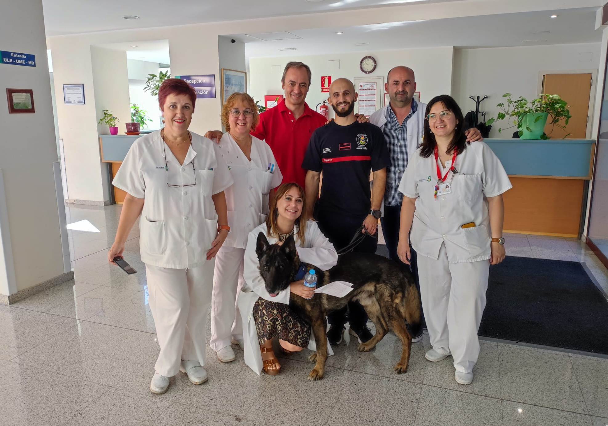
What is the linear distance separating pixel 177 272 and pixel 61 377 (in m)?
0.92

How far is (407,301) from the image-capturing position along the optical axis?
242 cm

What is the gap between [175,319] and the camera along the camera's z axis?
2150mm

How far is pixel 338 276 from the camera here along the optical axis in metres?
2.33

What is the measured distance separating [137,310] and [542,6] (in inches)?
210

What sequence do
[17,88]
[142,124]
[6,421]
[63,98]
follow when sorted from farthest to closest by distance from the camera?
[142,124] → [63,98] → [17,88] → [6,421]

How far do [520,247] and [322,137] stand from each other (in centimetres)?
330

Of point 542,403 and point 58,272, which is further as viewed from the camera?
point 58,272

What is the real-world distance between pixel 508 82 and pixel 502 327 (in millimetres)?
6907

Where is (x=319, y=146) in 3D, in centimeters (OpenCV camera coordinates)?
(9, -39, 258)

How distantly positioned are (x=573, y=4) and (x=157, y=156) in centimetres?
514

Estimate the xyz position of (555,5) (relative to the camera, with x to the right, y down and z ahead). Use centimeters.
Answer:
(285, -235, 503)

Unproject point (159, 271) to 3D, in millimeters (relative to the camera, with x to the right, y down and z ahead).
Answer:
(-687, 275, 2105)

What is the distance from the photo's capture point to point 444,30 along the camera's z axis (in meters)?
6.60

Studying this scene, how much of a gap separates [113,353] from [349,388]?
54.8 inches

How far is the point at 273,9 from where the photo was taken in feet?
18.6

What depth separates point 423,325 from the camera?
3.05 m

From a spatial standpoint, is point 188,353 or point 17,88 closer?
point 188,353

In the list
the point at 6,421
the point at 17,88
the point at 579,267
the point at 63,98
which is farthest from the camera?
the point at 63,98

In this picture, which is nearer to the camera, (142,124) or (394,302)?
(394,302)

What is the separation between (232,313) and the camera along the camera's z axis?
2539 millimetres

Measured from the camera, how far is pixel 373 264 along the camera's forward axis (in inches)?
93.9

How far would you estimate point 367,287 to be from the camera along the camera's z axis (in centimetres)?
238
